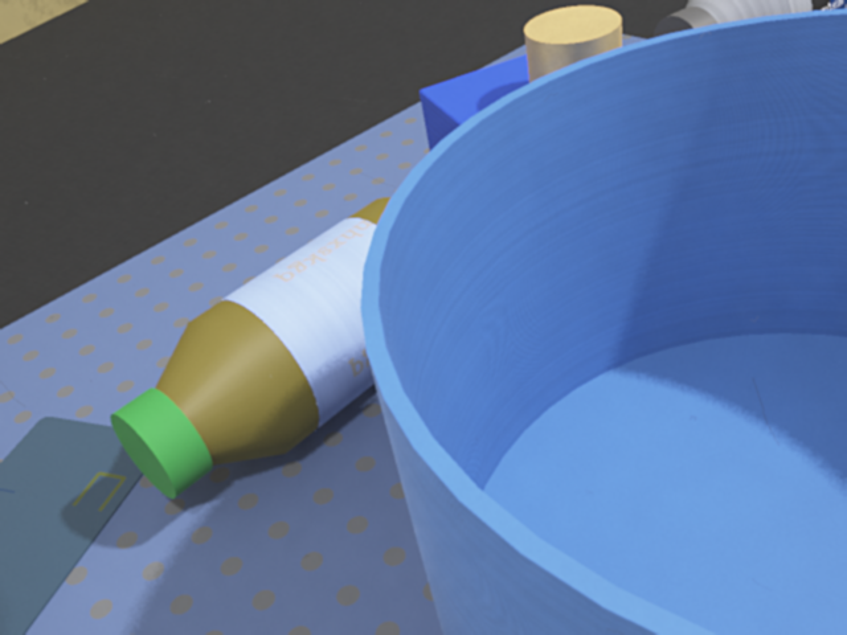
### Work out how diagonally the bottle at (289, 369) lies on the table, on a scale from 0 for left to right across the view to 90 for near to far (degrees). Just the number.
46

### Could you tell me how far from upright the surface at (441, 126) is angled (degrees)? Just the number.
0

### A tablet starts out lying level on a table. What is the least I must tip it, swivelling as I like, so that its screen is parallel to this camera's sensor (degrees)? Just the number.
53

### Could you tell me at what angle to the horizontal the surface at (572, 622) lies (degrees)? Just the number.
90

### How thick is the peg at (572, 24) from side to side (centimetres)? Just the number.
3.1

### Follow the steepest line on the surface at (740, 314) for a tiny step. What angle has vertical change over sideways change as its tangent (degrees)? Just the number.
89

